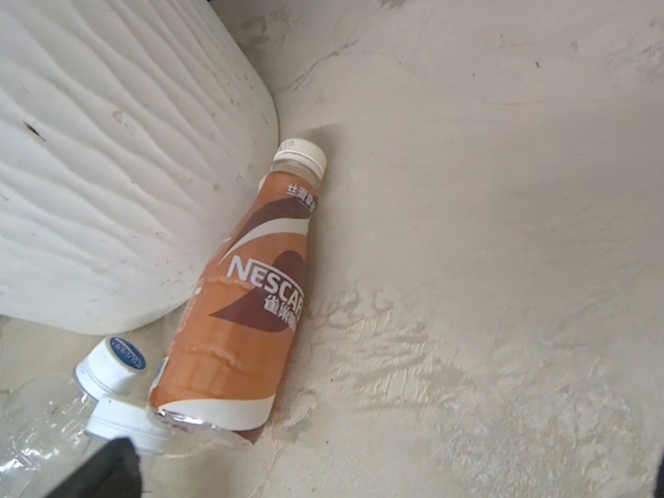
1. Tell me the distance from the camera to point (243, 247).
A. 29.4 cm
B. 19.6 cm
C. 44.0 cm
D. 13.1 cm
A
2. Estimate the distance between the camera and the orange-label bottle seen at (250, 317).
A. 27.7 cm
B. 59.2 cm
A
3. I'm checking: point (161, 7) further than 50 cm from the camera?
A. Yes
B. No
B
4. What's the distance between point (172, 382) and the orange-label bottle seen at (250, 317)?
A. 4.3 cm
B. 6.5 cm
A
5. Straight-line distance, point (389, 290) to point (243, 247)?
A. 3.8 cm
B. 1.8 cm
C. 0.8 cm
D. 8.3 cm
D
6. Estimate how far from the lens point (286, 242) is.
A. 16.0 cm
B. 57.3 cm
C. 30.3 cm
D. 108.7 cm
C
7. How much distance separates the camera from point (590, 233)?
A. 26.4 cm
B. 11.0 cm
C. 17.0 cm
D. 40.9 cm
A
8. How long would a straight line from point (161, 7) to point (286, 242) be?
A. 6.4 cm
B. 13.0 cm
B
